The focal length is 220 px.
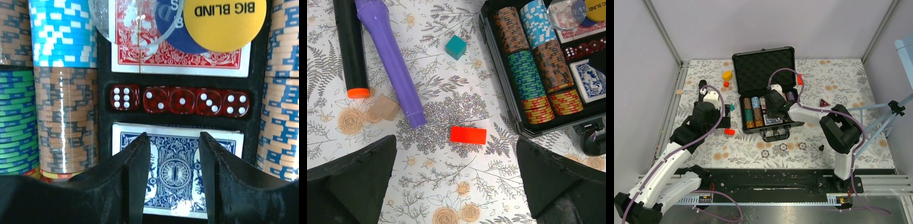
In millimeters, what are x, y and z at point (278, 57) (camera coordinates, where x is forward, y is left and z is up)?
(117, -72, 31)

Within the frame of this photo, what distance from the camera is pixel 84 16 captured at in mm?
138

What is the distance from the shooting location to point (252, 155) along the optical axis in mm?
142

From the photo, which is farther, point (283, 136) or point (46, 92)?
point (46, 92)

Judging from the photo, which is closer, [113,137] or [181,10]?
[181,10]

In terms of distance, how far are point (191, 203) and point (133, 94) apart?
86 mm

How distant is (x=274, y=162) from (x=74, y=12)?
14.7 cm

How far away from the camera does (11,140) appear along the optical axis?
0.158 meters

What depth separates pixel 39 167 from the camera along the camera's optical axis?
0.175 metres

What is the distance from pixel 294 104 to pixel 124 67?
106 mm

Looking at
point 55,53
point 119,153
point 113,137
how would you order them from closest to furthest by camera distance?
point 119,153 < point 55,53 < point 113,137

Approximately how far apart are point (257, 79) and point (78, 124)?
0.117 m

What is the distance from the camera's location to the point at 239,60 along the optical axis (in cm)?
13.3

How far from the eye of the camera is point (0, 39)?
0.478ft

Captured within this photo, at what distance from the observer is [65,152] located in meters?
0.147

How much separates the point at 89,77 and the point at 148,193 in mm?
89

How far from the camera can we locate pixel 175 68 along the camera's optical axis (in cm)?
14.2

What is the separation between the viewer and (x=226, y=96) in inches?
5.50

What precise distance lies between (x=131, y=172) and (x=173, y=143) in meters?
0.064

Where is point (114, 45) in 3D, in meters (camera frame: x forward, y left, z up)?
(0.149, 0.022, 0.043)

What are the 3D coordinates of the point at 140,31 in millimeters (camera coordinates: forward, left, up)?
(140, 6, 50)

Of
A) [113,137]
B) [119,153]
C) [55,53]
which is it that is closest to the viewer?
[119,153]

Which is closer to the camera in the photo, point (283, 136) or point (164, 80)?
point (283, 136)
